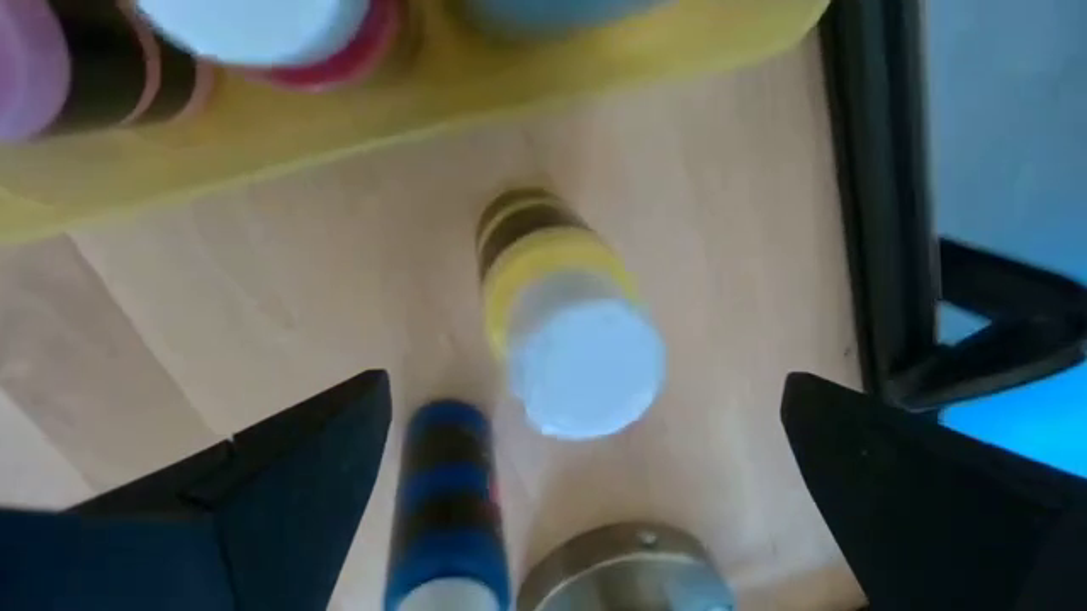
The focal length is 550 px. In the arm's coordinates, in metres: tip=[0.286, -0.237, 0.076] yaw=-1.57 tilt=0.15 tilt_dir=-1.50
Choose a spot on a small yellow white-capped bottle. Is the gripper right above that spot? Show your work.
Small yellow white-capped bottle: pixel (574, 347)
Going straight down, the gripper lands at: (594, 395)
Error right in the picture ≈ -0.006 m
Error up in the picture ≈ 0.016 m
Picture right, in the arm's axes = (cos(yaw), sin(yaw)) = (cos(-1.57), sin(-1.57)) = (0.001, -1.000)
Picture up, in the arm's axes = (-sin(yaw), cos(yaw)) = (1.000, 0.001)
Move = error right * picture right + error up * picture up = -0.006 * (0.001, -1.000) + 0.016 * (1.000, 0.001) = (0.016, 0.006) m
Target = tip + move = (0.286, -0.237) + (0.016, 0.006) = (0.302, -0.231) m
Distance to move = sqrt(0.016^2 + 0.006^2) = 0.017 m
Lined up (within 0.02 m)? 0.017 < 0.02, so yes
